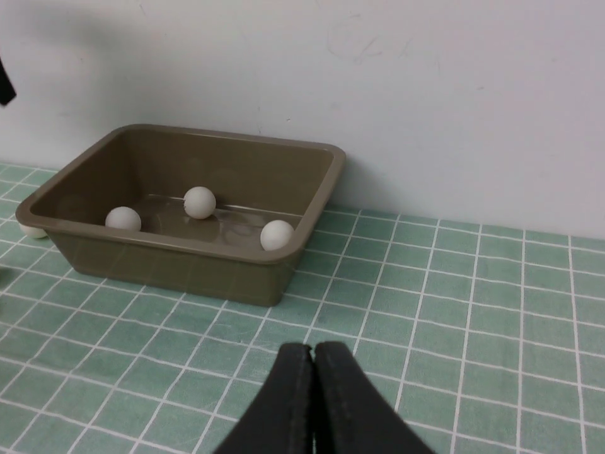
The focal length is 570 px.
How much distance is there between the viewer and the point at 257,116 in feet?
2.334

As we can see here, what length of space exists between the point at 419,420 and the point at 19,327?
403 millimetres

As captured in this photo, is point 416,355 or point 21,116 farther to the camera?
point 21,116

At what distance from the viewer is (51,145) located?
33.11 inches

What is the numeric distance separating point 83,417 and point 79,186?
28.7cm

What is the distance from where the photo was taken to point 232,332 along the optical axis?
1.847 ft

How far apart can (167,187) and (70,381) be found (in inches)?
12.46

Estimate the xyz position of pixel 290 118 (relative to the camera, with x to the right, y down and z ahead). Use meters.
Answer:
(-0.014, -0.132, 0.698)

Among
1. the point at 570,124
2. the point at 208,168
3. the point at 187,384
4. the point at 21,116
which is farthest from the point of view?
the point at 21,116

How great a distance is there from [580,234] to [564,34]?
237 mm

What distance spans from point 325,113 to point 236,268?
0.237 metres

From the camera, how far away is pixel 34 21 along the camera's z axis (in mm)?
728

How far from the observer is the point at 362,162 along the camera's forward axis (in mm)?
704

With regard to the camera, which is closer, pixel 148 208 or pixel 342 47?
pixel 342 47

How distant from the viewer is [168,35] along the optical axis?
68.4 cm

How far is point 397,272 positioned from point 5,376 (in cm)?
40.4

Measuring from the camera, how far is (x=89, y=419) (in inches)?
19.04

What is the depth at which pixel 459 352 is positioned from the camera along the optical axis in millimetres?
532

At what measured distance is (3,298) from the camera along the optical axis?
2.023ft

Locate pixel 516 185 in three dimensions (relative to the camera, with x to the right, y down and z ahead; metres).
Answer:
(0.245, -0.047, 0.663)

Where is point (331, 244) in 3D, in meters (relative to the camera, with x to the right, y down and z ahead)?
(0.034, 0.021, 0.677)

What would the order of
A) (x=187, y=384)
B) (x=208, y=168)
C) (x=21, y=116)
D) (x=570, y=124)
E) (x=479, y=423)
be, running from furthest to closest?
1. (x=21, y=116)
2. (x=208, y=168)
3. (x=570, y=124)
4. (x=187, y=384)
5. (x=479, y=423)

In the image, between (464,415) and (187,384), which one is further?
(187,384)
